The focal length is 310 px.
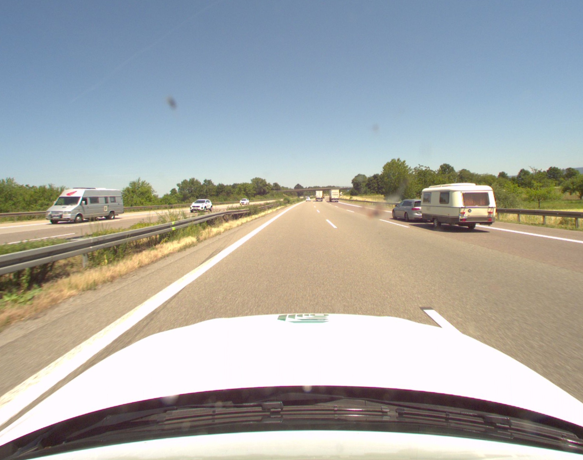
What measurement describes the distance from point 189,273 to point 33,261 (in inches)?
101

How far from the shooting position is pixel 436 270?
6.55 meters

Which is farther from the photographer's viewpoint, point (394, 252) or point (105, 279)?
point (394, 252)

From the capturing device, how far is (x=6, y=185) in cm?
7280

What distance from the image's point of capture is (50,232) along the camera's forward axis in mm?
17513

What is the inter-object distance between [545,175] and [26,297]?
250ft

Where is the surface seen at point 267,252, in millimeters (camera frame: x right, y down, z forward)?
(-675, 604, 9195)

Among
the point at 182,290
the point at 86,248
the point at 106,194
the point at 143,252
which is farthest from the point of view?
the point at 106,194

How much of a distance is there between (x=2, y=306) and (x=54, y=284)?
3.49 feet

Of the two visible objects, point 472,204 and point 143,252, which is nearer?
point 143,252

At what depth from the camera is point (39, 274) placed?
6624 millimetres

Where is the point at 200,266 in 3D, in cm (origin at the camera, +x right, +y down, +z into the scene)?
(-205, 80, 729)

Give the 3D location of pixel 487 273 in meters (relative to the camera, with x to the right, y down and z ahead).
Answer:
(3.86, 0.83, 6.23)

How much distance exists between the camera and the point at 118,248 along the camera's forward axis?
8.39m

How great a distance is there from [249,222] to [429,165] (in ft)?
174

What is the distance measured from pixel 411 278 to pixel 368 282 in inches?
35.8

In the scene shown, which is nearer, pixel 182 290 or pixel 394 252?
pixel 182 290

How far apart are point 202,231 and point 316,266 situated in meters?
7.27

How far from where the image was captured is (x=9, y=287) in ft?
18.0

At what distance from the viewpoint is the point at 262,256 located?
8354 mm

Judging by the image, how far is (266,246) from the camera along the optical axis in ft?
33.1

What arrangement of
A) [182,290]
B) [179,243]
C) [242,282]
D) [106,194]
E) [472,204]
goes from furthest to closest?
[106,194], [472,204], [179,243], [242,282], [182,290]

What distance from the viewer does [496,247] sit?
9.42 metres
